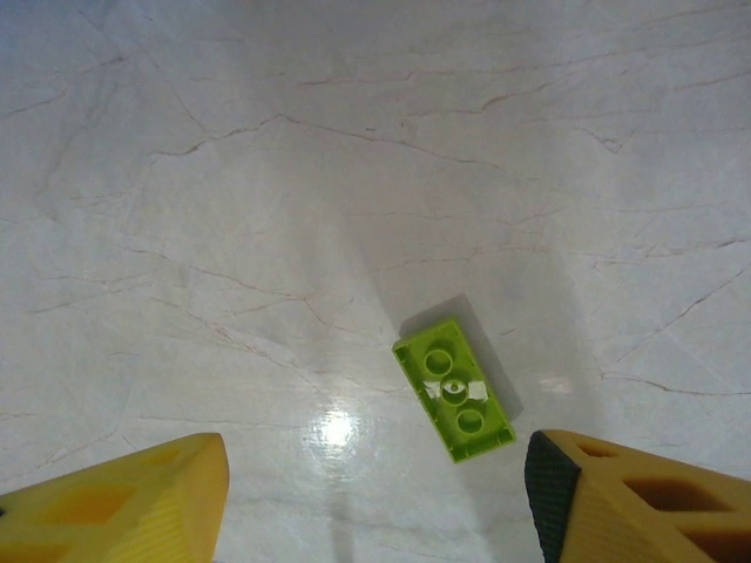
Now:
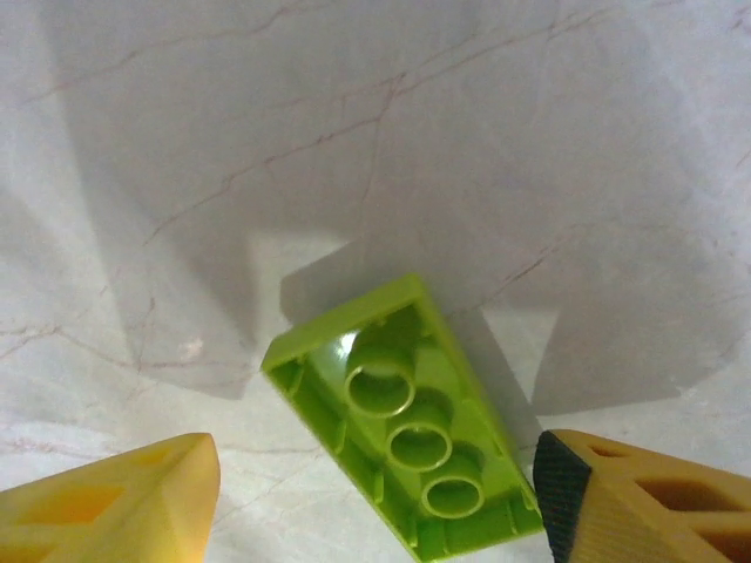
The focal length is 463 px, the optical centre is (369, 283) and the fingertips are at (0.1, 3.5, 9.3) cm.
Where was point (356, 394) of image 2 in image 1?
[428, 365]
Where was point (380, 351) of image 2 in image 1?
[439, 347]
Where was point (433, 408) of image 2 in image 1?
[460, 374]
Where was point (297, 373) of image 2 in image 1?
[405, 354]
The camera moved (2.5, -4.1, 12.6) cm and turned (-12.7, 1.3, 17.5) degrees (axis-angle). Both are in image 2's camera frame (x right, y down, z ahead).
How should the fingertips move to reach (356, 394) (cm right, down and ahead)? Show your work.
Match in image 1: (428, 365)
Lens distortion: small
With the camera's turn undone = (428, 365) rotated by (12.7, -1.3, -17.5) degrees = (423, 243)
Parallax in y = 243 - 394 = -151 px
Pixels from centre = 243 - 283 = -40 px
Depth = (focal length * move down - pixels from centre * move ahead) / parallax = (463 * (-4.1) - (-40) * 12.6) / (-151) = (-1898.3 - (-504)) / (-151) = -1394.3 / (-151) = 9.2 cm
Right of the camera = (x - centre x) * depth / focal length = (356 - 369) * 9.2 / 463 = -0.3 cm
Down from the camera = (y - centre y) * depth / focal length = (394 - 283) * 9.2 / 463 = 2.2 cm
Offset = (right, down, depth) - fingertips = (-0.3, 2.2, 9.2) - (0.1, 3.5, 9.3) = (-0.4, -1.3, -0.1) cm
Is that point where the fingertips would close? maybe
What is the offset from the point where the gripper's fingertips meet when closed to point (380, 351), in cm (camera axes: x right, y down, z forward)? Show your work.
Match in image 1: (439, 347)
Lens distortion: small
With the camera's turn undone = (439, 347) rotated by (12.7, -1.3, -17.5) degrees = (429, 223)
Parallax in y = 223 - 351 = -128 px
Pixels from centre = 223 - 283 = -60 px
Depth = (focal length * move down - pixels from centre * move ahead) / parallax = (463 * (-4.1) - (-60) * 12.6) / (-128) = (-1898.3 - (-756)) / (-128) = -1142.3 / (-128) = 8.9 cm
Right of the camera = (x - centre x) * depth / focal length = (380 - 369) * 8.9 / 463 = 0.2 cm
Down from the camera = (y - centre y) * depth / focal length = (351 - 283) * 8.9 / 463 = 1.3 cm
Offset = (right, down, depth) - fingertips = (0.2, 1.3, 8.9) - (0.1, 3.5, 9.3) = (0.1, -2.2, -0.4) cm
Is that point where the fingertips would close? no
